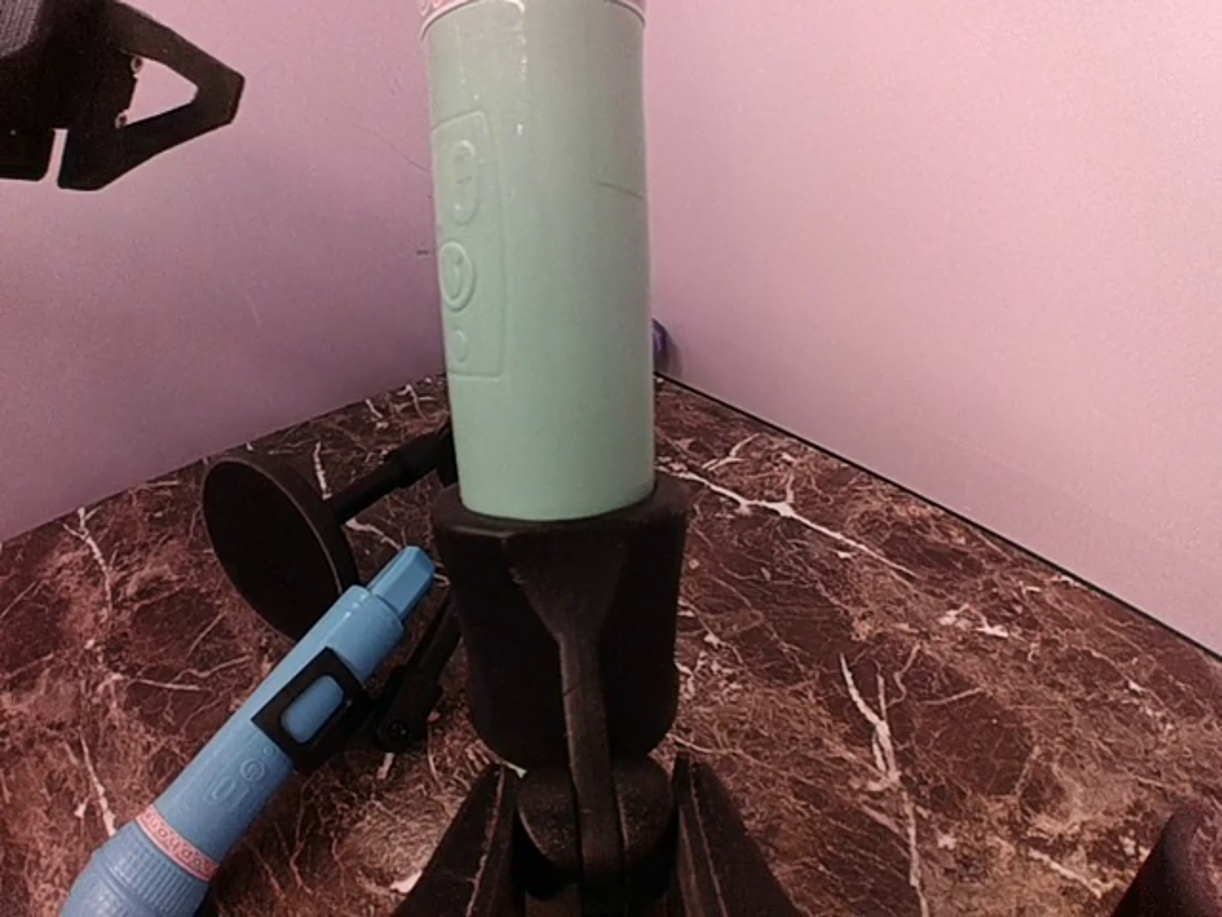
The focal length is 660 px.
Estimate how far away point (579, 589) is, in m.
0.090
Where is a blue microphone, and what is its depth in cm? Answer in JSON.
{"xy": [155, 870], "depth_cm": 16.5}
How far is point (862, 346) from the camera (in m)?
0.461
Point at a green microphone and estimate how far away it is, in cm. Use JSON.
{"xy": [537, 100], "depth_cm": 7.8}
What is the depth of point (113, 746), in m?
0.248
